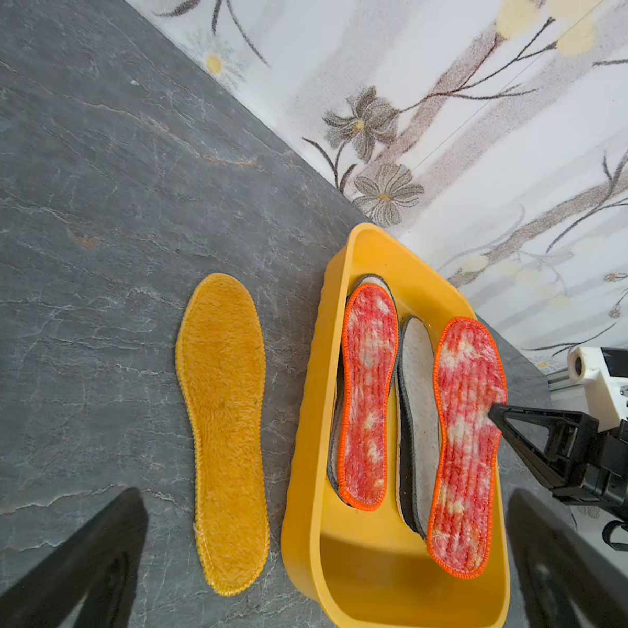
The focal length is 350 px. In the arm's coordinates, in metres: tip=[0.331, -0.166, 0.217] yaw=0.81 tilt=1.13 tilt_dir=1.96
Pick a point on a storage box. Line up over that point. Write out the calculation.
Storage box: pixel (305, 434)
Where the gripper would land: (132, 513)
Offset right in the image ≈ 0.112 m
Offset up in the image ≈ 0.054 m
Image right, in the arm's axes = (cos(yaw), sin(yaw)) = (cos(0.81), sin(0.81)) = (0.689, 0.724)
Image up, in the arm's axes = (-sin(yaw), cos(yaw)) = (-0.724, 0.689)
Move = offset right × image right + offset up × image up = 0.112 × (0.689, 0.724) + 0.054 × (-0.724, 0.689) = (0.038, 0.118) m
New position = tip + move = (0.331, -0.166) + (0.038, 0.118) = (0.369, -0.048) m
Length of the move = √(0.038² + 0.118²) = 0.124 m
Lined up to begin with (within 0.02 m)? 0.124 ≥ 0.02, so no
